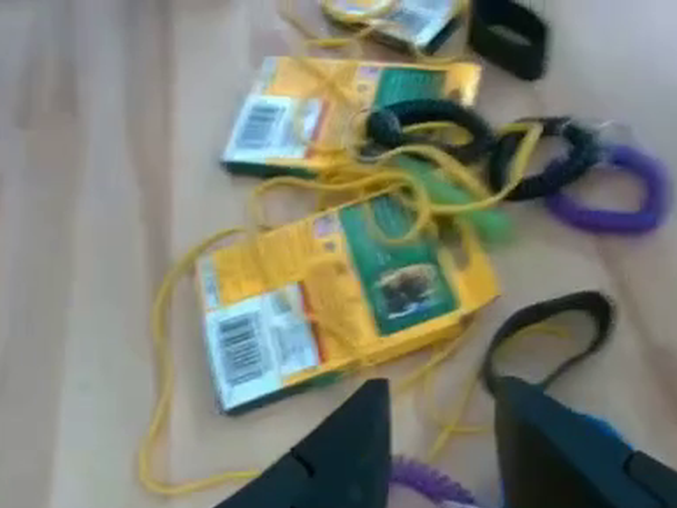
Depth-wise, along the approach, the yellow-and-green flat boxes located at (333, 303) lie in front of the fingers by 11.7cm.
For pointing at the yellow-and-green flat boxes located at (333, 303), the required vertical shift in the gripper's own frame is down.
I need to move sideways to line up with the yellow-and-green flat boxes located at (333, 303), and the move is 3.7cm left.
